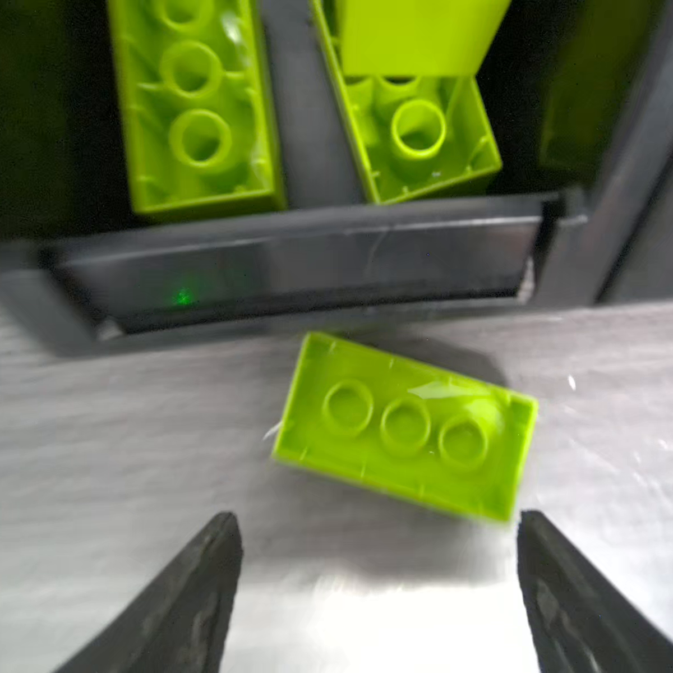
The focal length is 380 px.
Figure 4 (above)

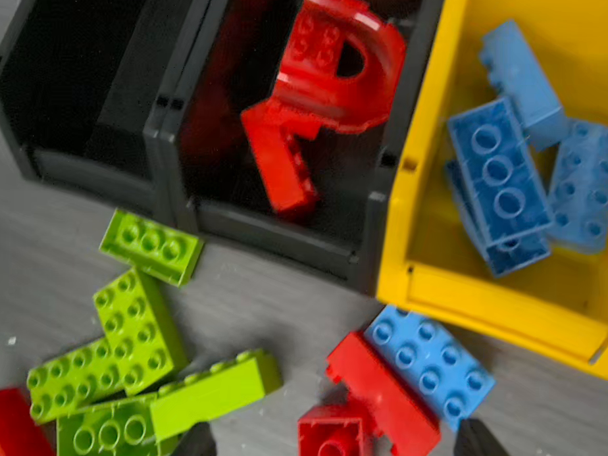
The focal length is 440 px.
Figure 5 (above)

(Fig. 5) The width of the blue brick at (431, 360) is 3 centimeters.
